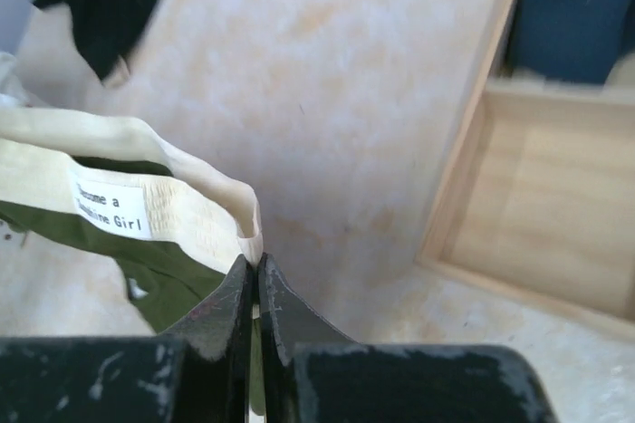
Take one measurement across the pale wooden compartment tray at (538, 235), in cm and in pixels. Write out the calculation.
Real size ≈ 12.0 cm
Opposite edges: (534, 303), (594, 88)
Size in the image = √((594 - 534)² + (303 - 88)²) = 223 px
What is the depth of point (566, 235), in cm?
23.1
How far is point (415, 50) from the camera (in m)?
0.309
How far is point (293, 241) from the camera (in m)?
0.321
